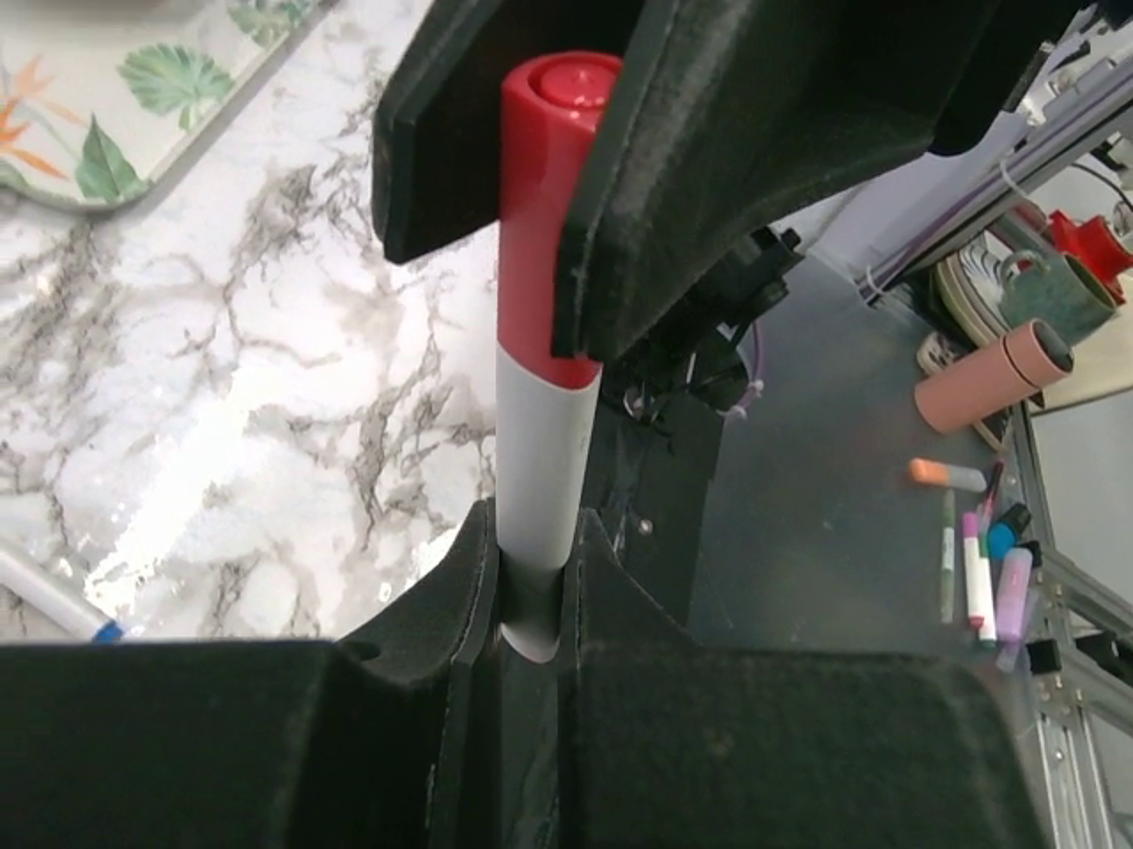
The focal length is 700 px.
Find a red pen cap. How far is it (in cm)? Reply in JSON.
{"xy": [556, 96], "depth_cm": 5.4}
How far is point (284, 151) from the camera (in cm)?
47.0
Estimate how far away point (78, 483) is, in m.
0.321
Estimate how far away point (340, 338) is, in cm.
42.7
